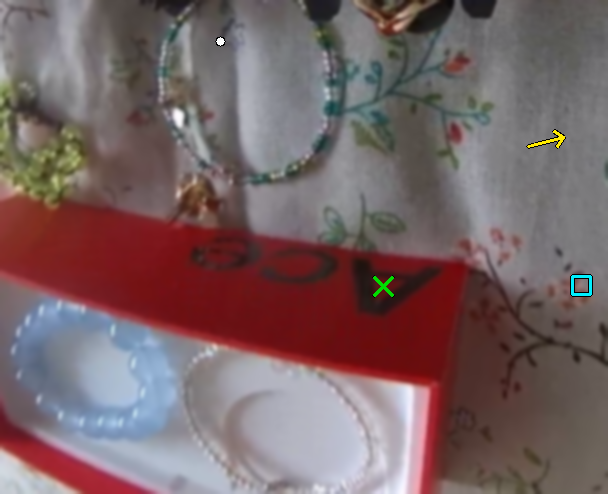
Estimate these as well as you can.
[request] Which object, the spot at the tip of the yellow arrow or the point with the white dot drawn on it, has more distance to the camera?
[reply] the point with the white dot drawn on it
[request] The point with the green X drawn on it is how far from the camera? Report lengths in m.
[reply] 0.146 meters
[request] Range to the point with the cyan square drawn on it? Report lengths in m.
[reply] 0.136 meters
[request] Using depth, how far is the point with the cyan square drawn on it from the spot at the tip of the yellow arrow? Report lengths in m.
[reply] 0.041 meters
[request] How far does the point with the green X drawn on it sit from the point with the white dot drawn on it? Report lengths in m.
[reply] 0.086 meters
